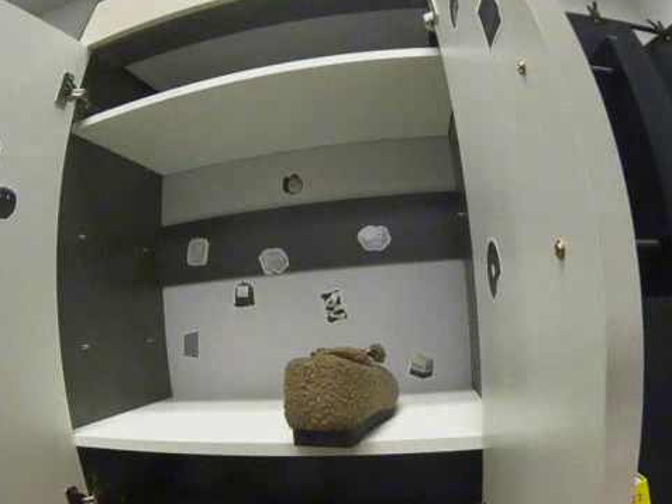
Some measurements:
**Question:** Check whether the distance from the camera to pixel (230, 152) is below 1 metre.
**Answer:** yes

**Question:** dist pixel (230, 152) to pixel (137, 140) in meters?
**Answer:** 0.159

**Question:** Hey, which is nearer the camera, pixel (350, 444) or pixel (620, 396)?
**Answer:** pixel (620, 396)

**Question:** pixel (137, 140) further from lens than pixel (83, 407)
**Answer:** yes

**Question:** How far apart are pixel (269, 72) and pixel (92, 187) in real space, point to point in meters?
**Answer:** 0.306

